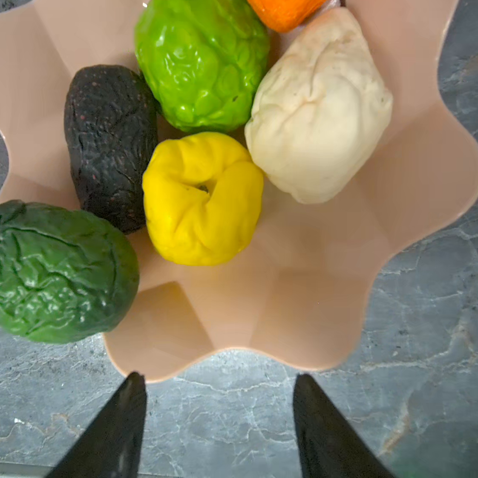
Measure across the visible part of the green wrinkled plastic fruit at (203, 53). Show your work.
Physical span: about 6.3 cm
Opposite edges: (147, 82), (262, 23)
Span in the image = sqrt((262 - 147)^2 + (82 - 23)^2) = 129 px
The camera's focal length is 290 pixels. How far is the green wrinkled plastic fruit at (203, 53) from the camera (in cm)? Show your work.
Depth = focal length * physical span / span in the image = 290 * 6.3 / 129 = 14.2 cm
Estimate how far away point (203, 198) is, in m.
0.134
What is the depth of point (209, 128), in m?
0.152
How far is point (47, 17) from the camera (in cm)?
16.3
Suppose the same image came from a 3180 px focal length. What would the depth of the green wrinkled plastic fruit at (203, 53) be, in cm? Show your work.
Depth = focal length * physical span / span in the image = 3180 * 6.3 / 129 = 155.3 cm
